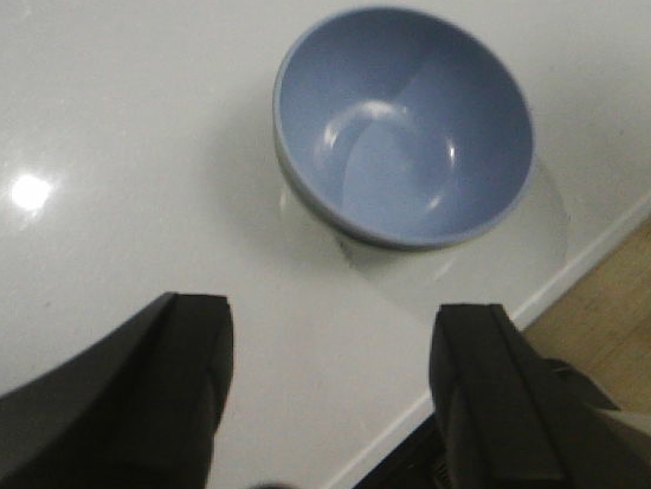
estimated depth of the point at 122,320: 12 inches
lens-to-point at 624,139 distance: 14 inches
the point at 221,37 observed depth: 14 inches
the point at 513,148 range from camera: 12 inches
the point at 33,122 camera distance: 13 inches
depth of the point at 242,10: 15 inches
